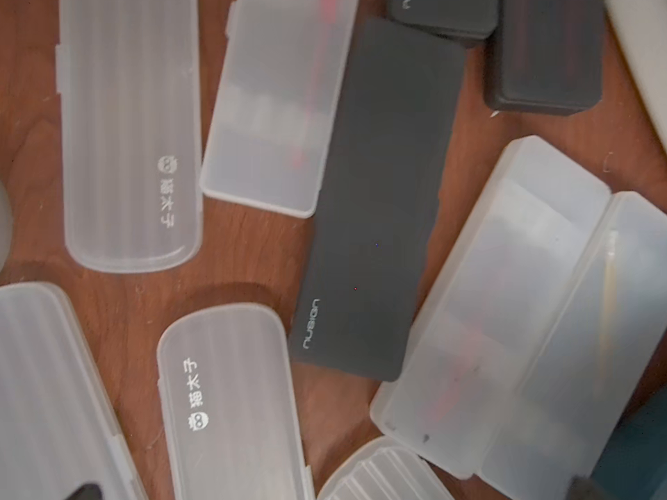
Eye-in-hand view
<question>The black case at <406, 68>: how wide, in inches?</question>
<answer>I'd put it at 2.8 inches.</answer>
<question>Length of the black case at <406, 68>, in inches?</question>
<answer>That's around 7.7 inches.</answer>
